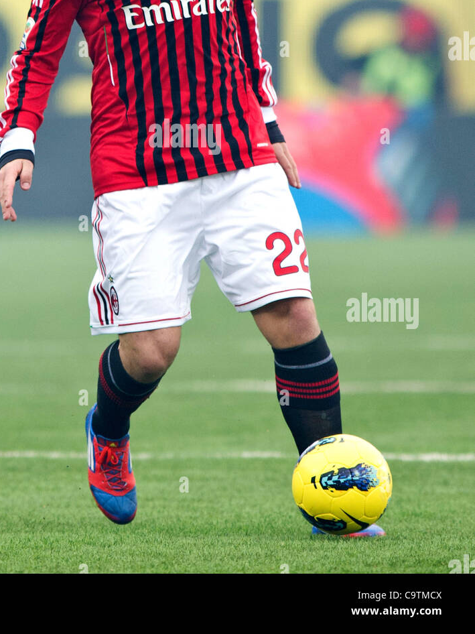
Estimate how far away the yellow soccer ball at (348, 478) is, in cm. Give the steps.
Edge pixels: (291, 484), (392, 484)
Real size ~ 26.7 cm
Size in pixels = 392 - 291 = 101 px
Focal length ~ 2810 px
Distance from the camera = focal length * real size / size in pixels = 2810 * 26.7 / 101 = 742.8 cm
